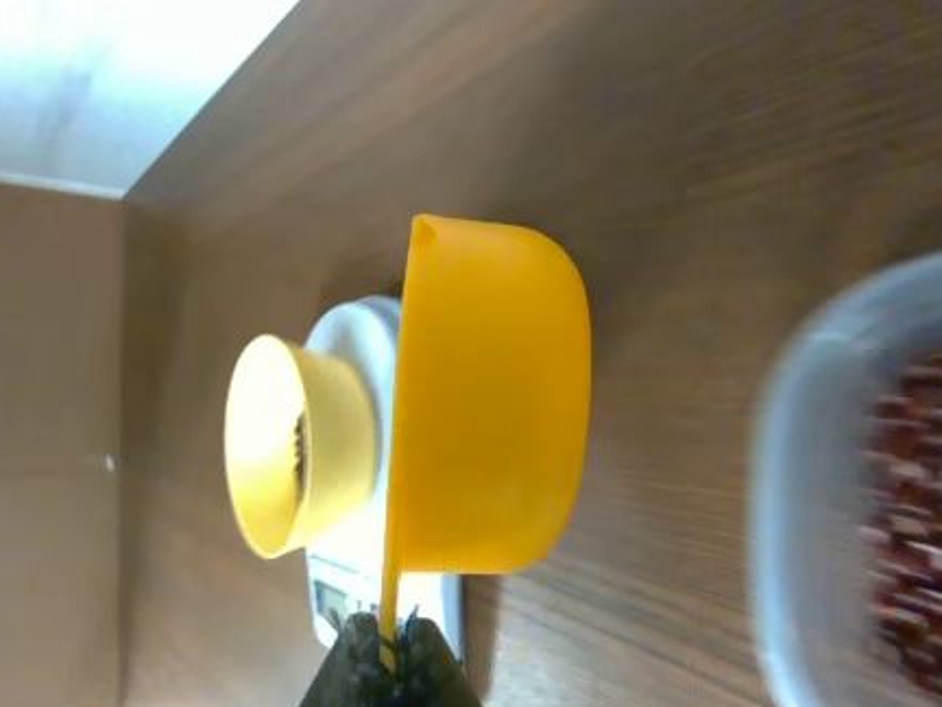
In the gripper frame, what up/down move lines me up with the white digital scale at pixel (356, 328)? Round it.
down by 6 cm
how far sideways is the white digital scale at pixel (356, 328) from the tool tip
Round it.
left by 3 cm
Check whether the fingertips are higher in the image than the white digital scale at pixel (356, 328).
no
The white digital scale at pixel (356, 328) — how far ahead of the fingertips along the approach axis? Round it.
about 30 cm
